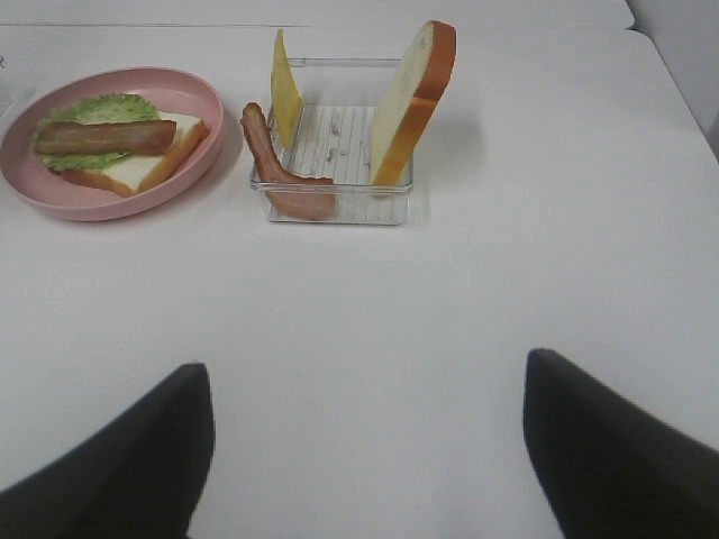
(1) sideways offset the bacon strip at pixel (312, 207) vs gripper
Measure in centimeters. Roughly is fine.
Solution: Left 3 centimeters
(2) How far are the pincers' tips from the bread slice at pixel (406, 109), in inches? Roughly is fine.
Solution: About 14 inches
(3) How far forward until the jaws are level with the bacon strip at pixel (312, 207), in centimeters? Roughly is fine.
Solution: About 35 centimeters
